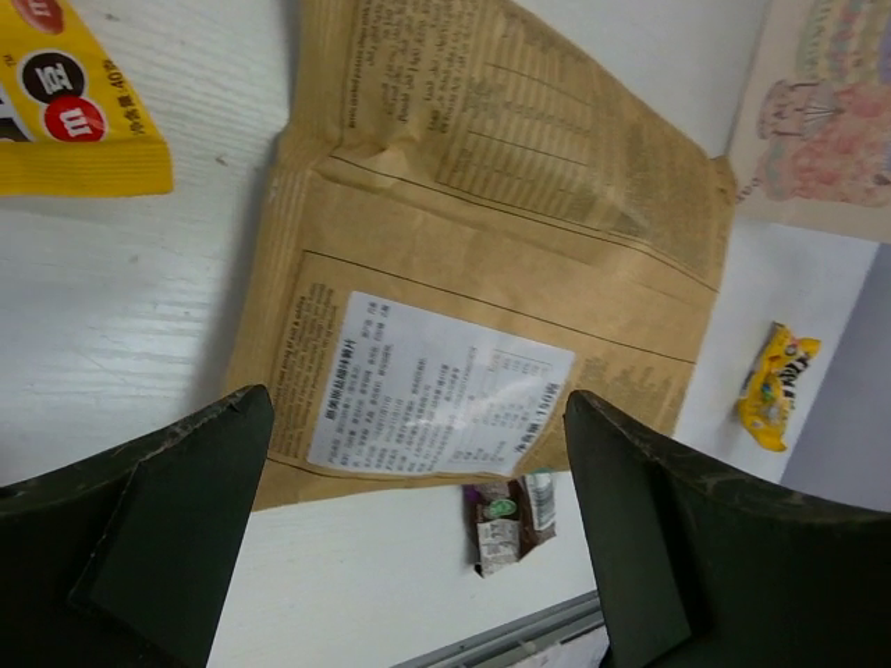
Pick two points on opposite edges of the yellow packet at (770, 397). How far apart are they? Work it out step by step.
Physical span ≈ 11.0 cm
Edge pixels: (756, 441), (792, 334)
Apparent span = √((792 - 756)² + (441 - 334)²) = 113 px
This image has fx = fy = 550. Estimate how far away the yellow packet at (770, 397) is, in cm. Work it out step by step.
Distance from the camera = focal length · physical span / apparent span = 550 · 11.0 / 113 = 53.5 cm
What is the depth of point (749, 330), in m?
0.496
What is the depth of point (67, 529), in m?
0.070
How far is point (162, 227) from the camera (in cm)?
18.0
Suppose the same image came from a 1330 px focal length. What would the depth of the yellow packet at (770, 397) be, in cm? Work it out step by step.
Distance from the camera = focal length · physical span / apparent span = 1330 · 11.0 / 113 = 129.5 cm
